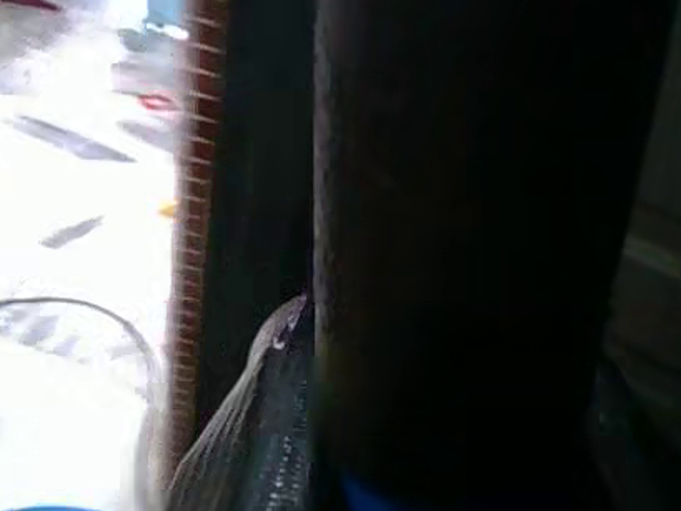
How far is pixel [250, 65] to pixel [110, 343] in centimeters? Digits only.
72.9
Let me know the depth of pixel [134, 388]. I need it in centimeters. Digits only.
102.9
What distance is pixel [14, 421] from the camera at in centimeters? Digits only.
94.5
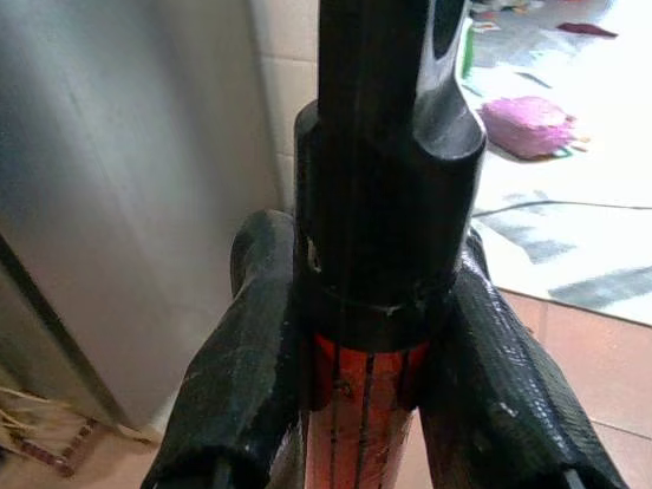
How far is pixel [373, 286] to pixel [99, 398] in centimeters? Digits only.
83.1
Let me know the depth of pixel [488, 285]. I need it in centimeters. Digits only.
7.3
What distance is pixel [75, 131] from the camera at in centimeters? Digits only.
57.1
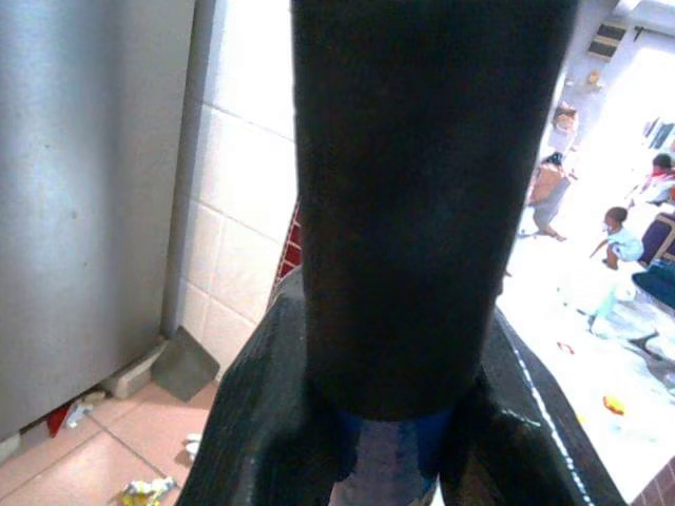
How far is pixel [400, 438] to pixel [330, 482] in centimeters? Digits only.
1.5
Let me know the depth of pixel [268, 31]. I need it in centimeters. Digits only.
83.4
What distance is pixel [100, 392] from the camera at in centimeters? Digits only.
100.8
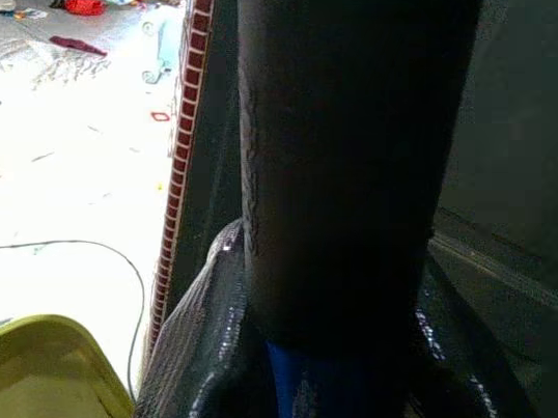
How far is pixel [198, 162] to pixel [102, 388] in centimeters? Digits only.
30.4
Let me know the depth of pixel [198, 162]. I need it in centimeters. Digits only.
48.1
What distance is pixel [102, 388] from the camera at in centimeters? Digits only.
51.9
